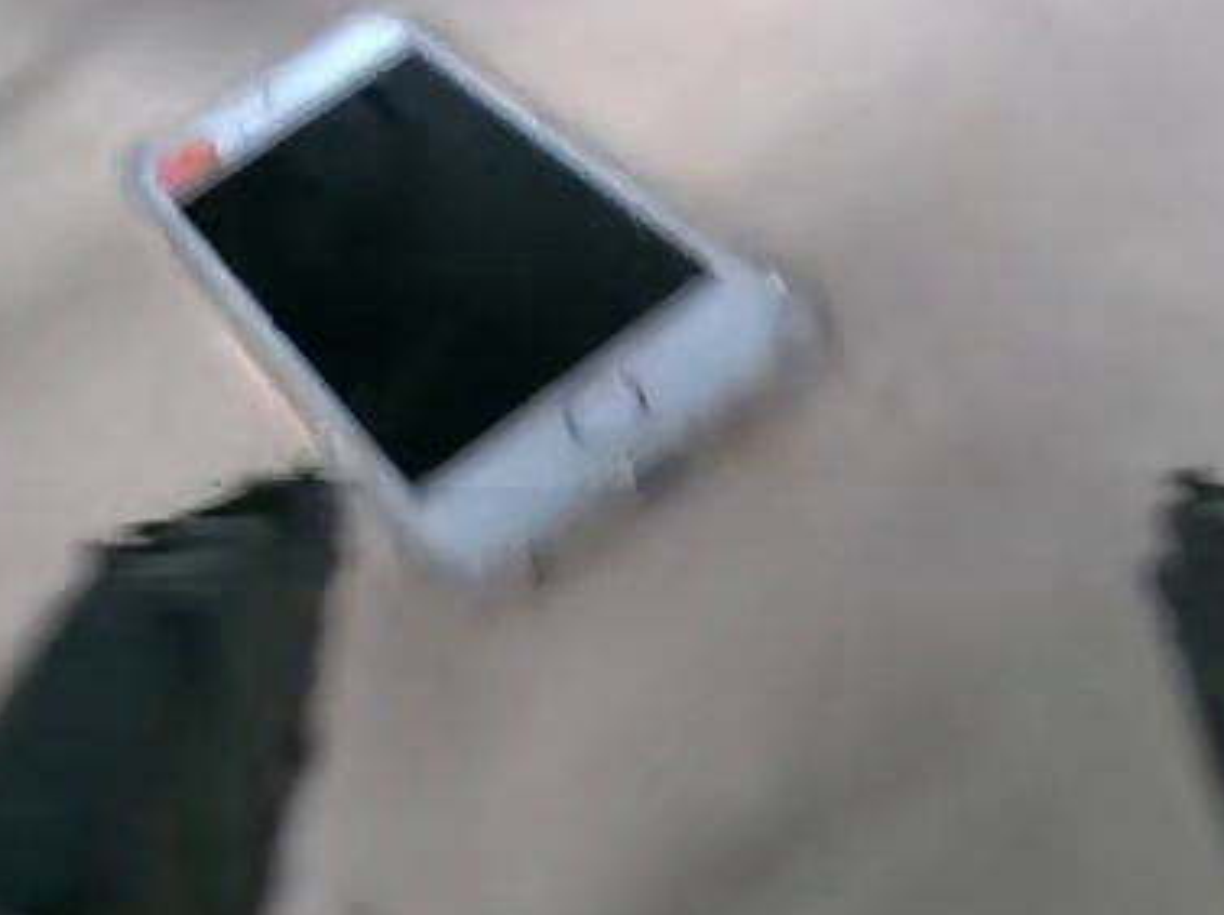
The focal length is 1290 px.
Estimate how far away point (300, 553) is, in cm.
9.1
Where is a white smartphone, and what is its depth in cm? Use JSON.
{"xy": [488, 319], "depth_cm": 17.2}
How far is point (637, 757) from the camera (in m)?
0.13
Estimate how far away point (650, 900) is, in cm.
11.7
